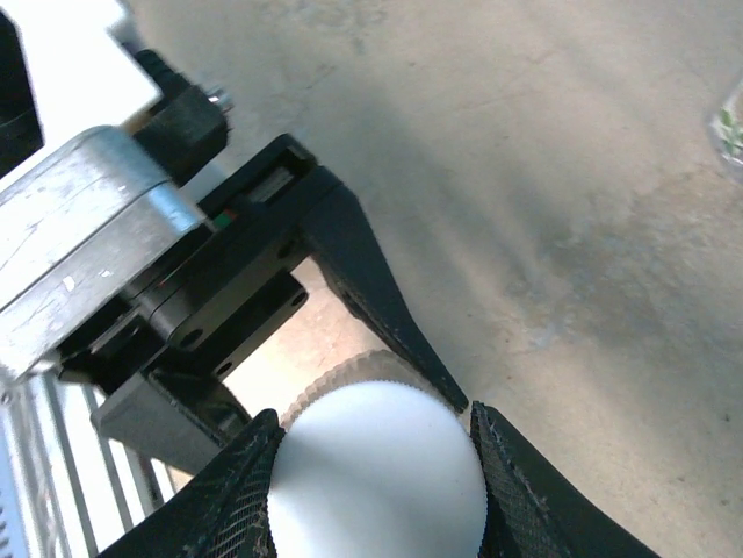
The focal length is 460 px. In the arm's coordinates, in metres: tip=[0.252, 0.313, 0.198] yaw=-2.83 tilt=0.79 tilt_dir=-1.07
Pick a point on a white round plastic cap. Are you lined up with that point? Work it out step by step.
White round plastic cap: at (377, 476)
Spot straight below the gripper: (378, 431)
Error right in the image: about 0.003 m
Error up in the image: about -0.007 m
Image right, in the arm's axes = (cos(yaw), sin(yaw)) = (cos(-2.83), sin(-2.83)) = (-0.952, -0.307)
Image up, in the arm's axes = (-sin(yaw), cos(yaw)) = (0.307, -0.952)
Move = error right * image right + error up * image up = 0.003 * (-0.952, -0.307) + (-0.007) * (0.307, -0.952) = (-0.005, 0.006) m
Target = tip + move = (0.252, 0.313) + (-0.005, 0.006) = (0.247, 0.319) m
Distance to move = sqrt((-0.005)^2 + 0.006^2) = 0.008 m
Lined up (within 0.02 m)? 0.008 < 0.02, so yes
